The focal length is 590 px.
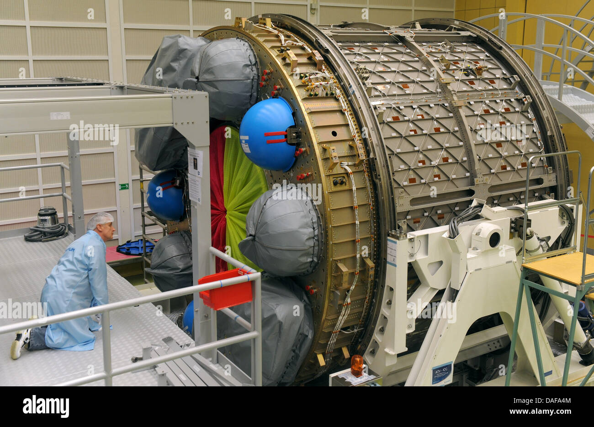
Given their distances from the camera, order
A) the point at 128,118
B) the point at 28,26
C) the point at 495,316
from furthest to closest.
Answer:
the point at 28,26, the point at 495,316, the point at 128,118

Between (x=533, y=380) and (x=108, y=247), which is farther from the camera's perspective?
(x=108, y=247)

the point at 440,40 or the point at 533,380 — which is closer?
the point at 533,380

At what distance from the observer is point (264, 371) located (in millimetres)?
5578

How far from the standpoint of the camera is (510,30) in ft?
44.3

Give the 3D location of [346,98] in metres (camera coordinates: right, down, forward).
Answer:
(0.50, -1.16, 5.93)

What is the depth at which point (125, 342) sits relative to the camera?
5570mm

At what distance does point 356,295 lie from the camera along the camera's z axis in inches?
225

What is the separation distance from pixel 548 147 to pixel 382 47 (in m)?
2.33

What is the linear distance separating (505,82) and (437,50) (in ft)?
3.12

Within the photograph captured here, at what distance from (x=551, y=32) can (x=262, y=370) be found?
33.8 ft

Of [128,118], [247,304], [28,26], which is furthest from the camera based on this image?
[28,26]

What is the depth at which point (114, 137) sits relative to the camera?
1034cm

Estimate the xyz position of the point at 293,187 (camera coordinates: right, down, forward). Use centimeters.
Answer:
(-3, -25, 563)

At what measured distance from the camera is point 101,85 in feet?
21.8

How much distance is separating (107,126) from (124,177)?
6954mm

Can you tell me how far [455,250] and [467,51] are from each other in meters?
3.18

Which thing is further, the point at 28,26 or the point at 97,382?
the point at 28,26

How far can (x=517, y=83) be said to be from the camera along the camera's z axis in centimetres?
723

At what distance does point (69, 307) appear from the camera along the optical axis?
17.8 ft

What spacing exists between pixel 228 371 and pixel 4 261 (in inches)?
154

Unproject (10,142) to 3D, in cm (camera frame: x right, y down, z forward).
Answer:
(-485, -121, 997)

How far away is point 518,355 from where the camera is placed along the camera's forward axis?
20.2 feet
